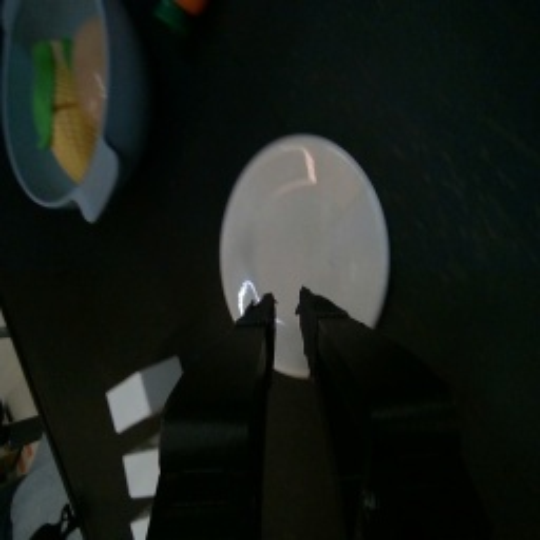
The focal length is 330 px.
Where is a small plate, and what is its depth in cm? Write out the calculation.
Pixel: (302, 211)
Edge pixels: (227, 307), (374, 193)
Span in the image = √((374 − 227)² + (307 − 193)²) = 186 px
Actual span ≈ 10.2 cm
Depth = focal length × actual span / span in the image = 330 × 10.2 / 186 = 18.1 cm
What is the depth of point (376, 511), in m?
0.072
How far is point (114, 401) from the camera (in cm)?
22.0
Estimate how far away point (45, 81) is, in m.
0.233
